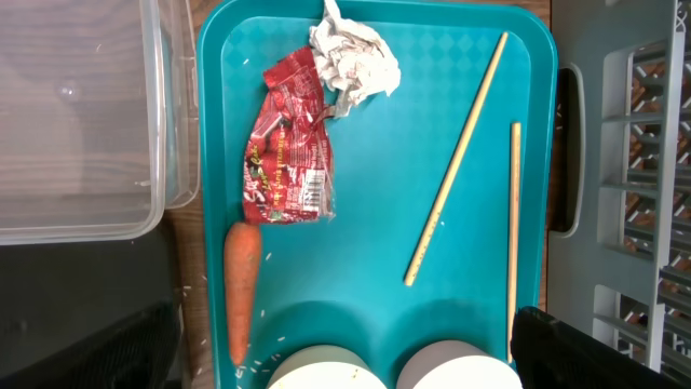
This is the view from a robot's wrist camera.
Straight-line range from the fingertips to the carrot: 8.4 in.
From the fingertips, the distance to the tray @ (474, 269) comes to 10.9 in.
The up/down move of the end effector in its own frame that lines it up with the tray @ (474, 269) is 5.6 in down.
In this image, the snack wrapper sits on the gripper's left.
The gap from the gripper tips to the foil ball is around 7.9 in.
